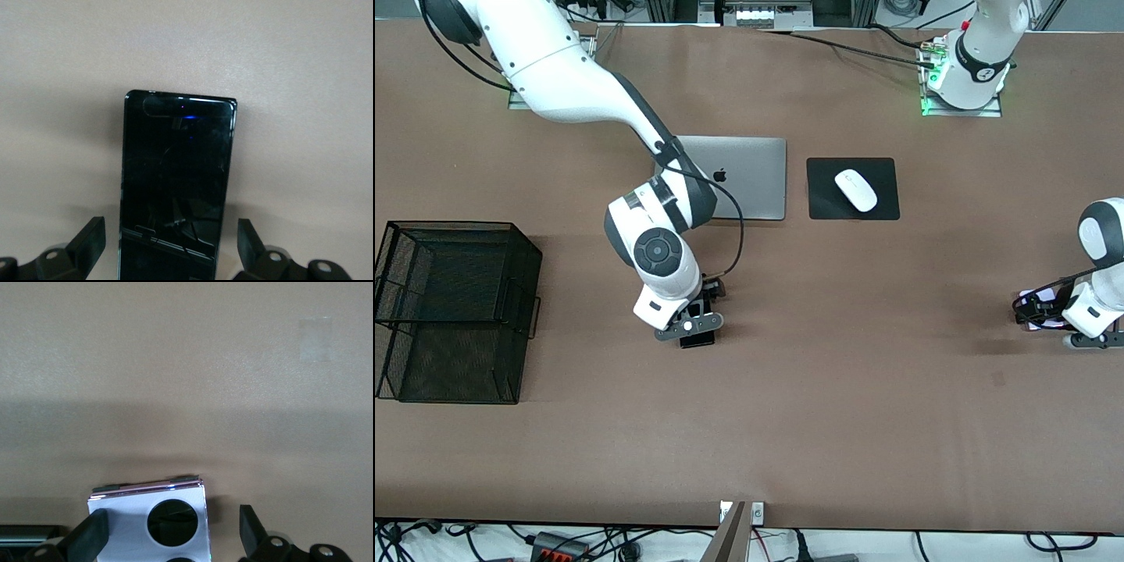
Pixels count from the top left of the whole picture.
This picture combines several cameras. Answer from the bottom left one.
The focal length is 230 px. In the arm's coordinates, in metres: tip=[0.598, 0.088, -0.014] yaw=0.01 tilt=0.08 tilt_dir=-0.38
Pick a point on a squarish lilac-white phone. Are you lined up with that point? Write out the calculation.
Squarish lilac-white phone: at (154, 518)
Spot straight below the gripper: (174, 509)
Gap right in the image ~ -0.012 m
Gap up in the image ~ 0.005 m (as if seen from straight overhead; perspective puts the point's pixel below the landing spot)
Image right, in the arm's axes = (cos(yaw), sin(yaw)) = (cos(0.01), sin(0.01)) = (1.000, 0.010)
Image up, in the arm's axes = (-sin(yaw), cos(yaw)) = (-0.010, 1.000)
Move = gap right * image right + gap up * image up = -0.012 * (1.000, 0.010) + 0.005 * (-0.010, 1.000) = (-0.012, 0.005) m
Goal = tip + move = (0.598, 0.088) + (-0.012, 0.005) = (0.586, 0.093) m
Length of the move = sqrt((-0.012)**2 + 0.005**2) = 0.013 m
Lined up (within 0.02 m)? 0.013 < 0.02, so yes
